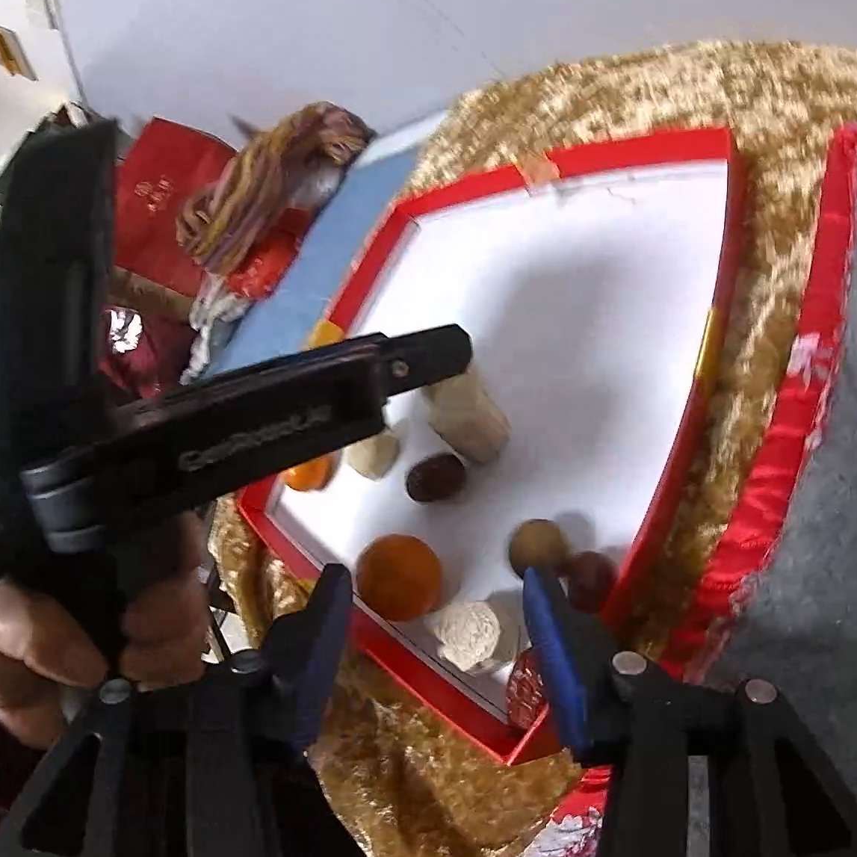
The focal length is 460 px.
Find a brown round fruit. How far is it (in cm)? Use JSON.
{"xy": [537, 542], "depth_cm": 14.7}
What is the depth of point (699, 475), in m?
0.13
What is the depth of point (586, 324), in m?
0.18
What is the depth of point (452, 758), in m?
0.14
